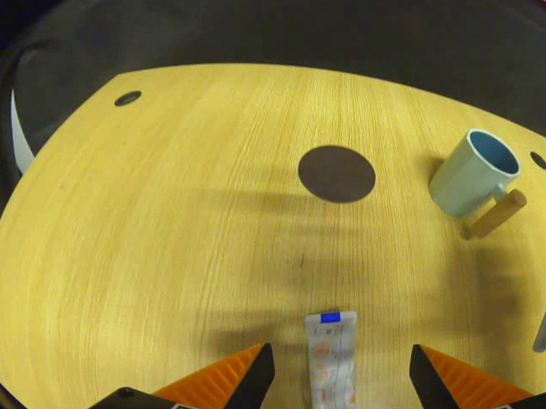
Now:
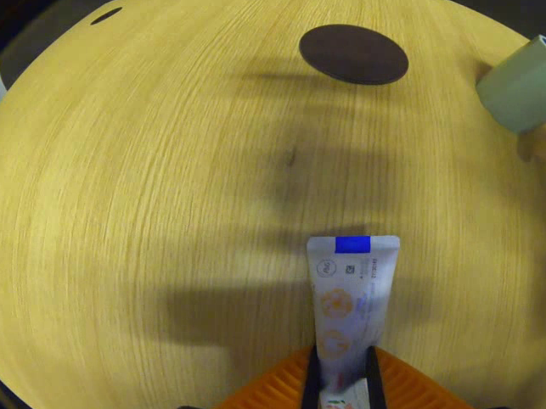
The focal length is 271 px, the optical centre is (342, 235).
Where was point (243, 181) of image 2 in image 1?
[274, 269]
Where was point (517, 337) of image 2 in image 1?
[485, 364]
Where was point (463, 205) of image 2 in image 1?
[417, 275]
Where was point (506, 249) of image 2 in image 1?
[457, 301]
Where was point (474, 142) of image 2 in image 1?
[423, 232]
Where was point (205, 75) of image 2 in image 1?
[240, 196]
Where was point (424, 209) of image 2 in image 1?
[389, 280]
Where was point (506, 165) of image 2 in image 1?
[451, 243]
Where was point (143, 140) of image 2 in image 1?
[203, 239]
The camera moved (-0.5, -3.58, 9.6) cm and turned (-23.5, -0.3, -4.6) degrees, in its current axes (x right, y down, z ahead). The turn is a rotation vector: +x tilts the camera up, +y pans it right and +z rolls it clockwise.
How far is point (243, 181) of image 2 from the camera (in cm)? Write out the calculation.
Match in image 1: (274, 269)
Lens distortion: too large to triangulate
Depth by eye ≈ 14.6 cm
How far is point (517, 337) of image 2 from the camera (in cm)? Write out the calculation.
Match in image 1: (485, 364)
Lens distortion: too large to triangulate
Depth by eye ≈ 18.5 cm
